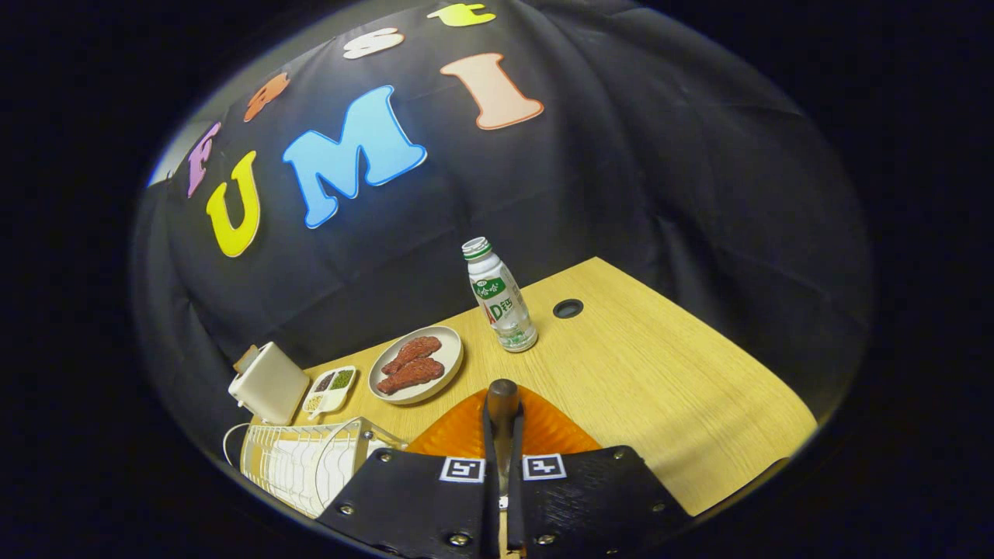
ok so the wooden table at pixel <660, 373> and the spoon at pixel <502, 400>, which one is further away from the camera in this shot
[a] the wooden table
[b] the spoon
a
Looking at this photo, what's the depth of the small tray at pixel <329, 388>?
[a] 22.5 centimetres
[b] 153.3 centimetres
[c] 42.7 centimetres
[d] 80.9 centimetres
c
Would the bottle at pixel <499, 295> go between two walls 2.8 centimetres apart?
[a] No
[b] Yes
a
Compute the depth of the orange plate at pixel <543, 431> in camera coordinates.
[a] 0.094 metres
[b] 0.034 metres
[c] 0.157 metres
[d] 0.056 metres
a
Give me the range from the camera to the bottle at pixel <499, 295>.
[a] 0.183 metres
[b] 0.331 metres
b
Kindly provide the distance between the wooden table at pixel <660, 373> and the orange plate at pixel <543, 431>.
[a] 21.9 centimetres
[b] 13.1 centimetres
a
